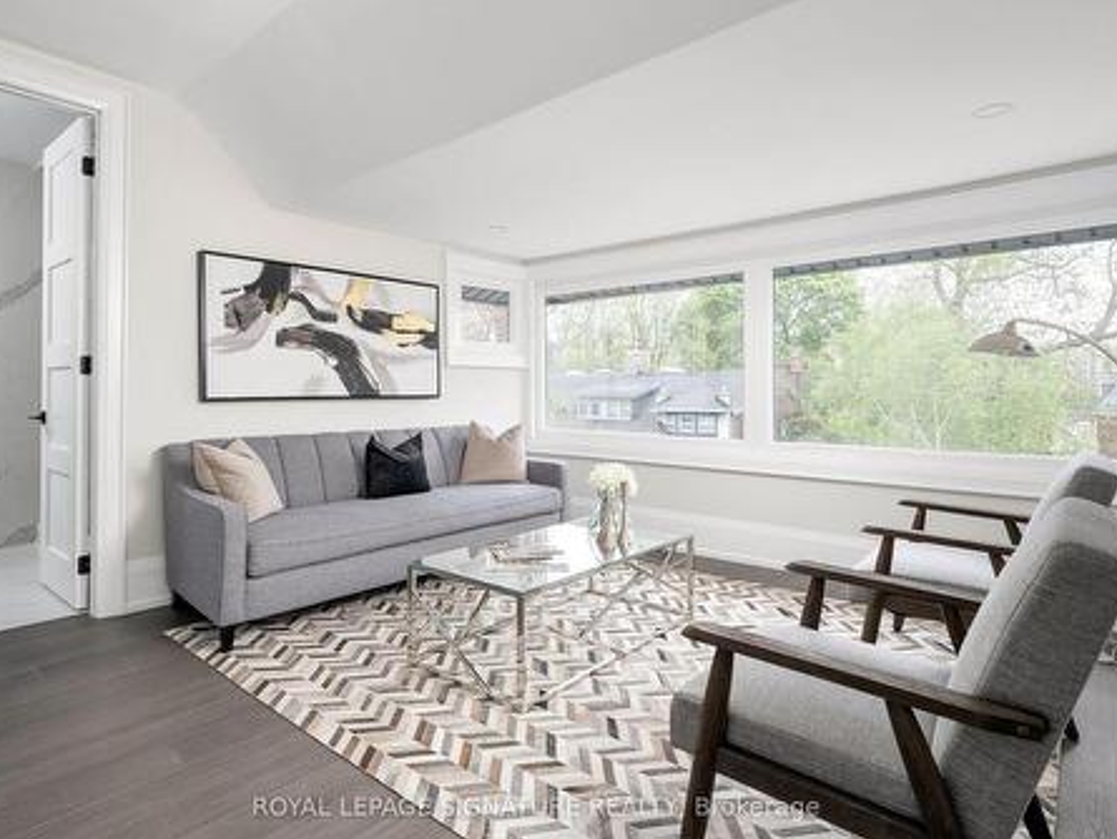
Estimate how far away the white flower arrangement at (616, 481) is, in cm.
292.0
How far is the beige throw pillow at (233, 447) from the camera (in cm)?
304.2
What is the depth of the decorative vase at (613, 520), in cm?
288.8
